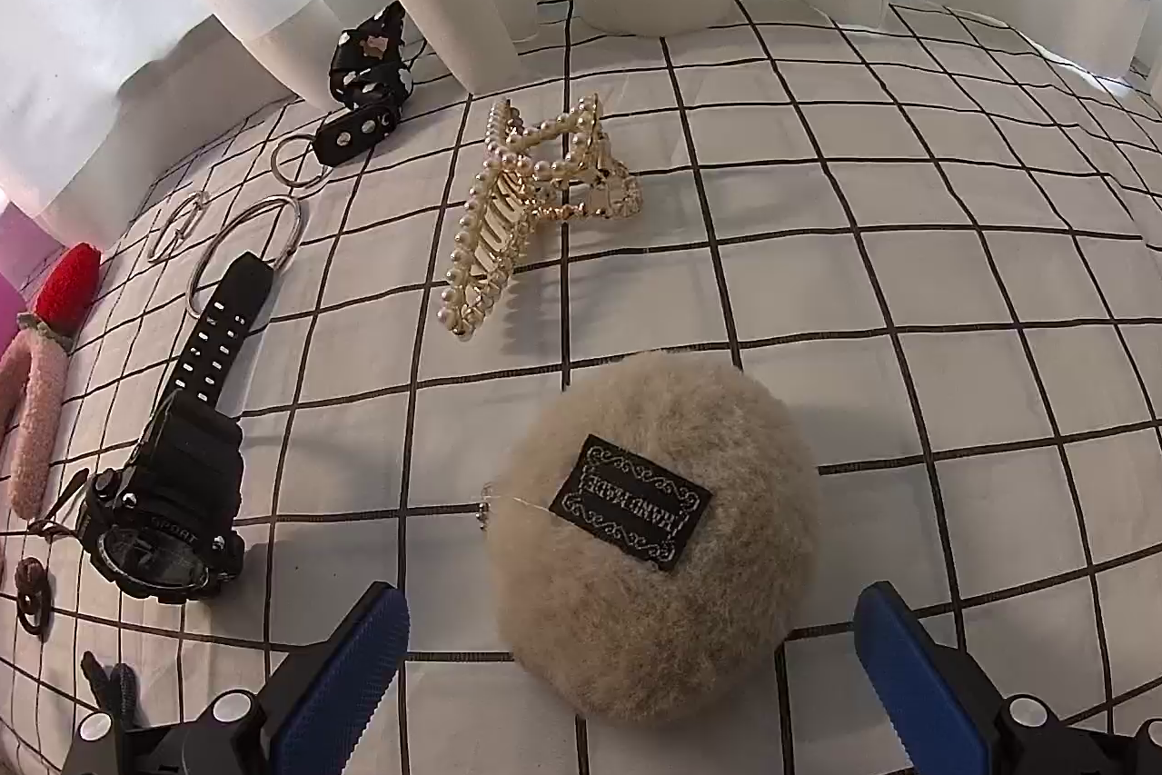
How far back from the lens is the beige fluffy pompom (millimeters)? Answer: 94 millimeters
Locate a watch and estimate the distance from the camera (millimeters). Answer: (173, 482), 110 millimeters
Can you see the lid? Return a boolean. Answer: false
